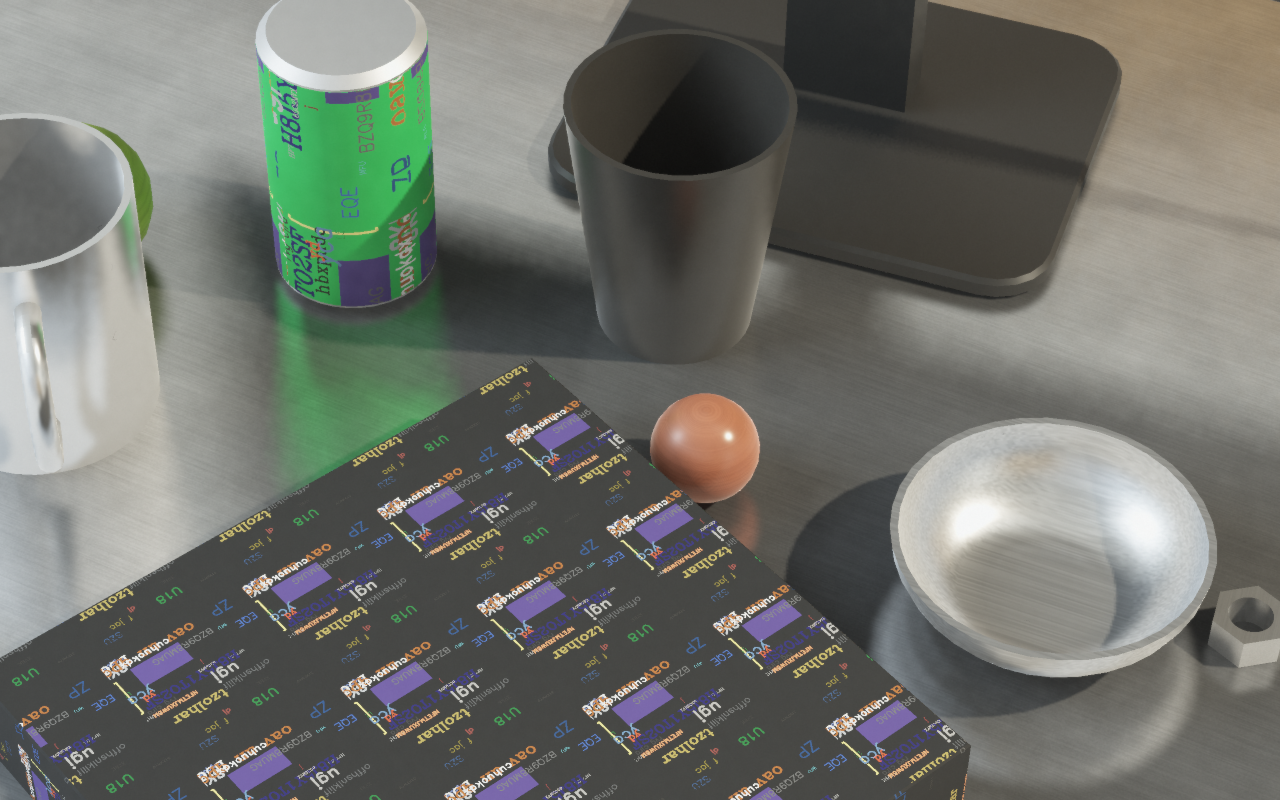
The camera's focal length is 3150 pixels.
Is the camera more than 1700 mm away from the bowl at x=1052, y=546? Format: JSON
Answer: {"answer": false}
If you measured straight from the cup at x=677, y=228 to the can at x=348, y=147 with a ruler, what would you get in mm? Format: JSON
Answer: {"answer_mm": 132}
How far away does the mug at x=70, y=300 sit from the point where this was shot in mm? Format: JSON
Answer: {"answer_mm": 1154}
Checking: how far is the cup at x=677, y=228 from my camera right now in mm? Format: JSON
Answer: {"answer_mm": 1191}
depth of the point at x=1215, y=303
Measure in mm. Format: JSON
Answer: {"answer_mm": 1286}
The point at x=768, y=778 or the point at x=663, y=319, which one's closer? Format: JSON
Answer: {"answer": "point at x=768, y=778"}
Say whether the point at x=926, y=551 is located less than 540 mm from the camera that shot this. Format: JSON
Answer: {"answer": false}
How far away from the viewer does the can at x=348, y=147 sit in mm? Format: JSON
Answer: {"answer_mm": 1210}
